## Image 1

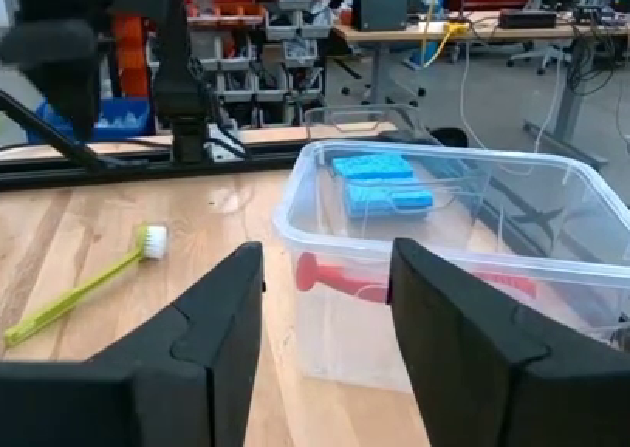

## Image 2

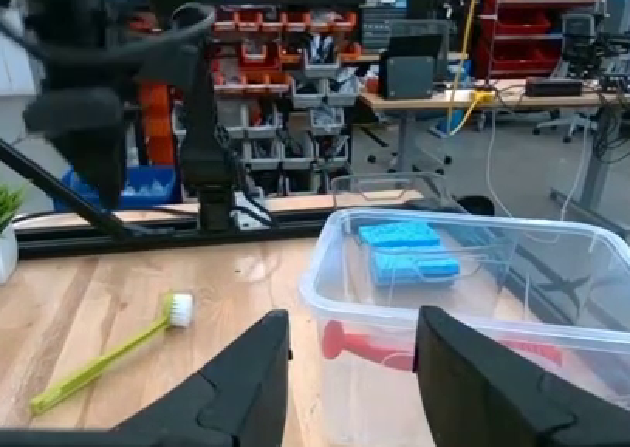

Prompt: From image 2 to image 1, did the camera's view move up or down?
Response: Down.

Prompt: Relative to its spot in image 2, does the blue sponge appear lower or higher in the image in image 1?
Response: Higher.

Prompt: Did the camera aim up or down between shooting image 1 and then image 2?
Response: Up.

